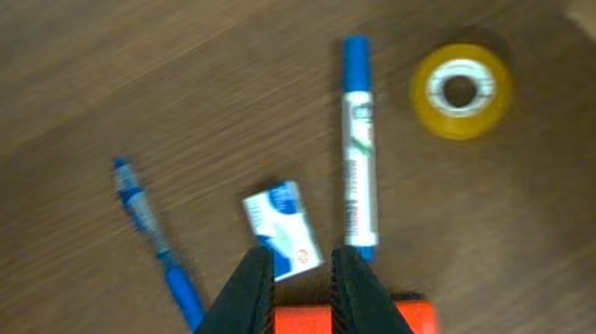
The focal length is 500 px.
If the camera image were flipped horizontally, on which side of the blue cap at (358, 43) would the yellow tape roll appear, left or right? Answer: left
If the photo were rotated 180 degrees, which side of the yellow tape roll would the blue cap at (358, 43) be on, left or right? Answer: right
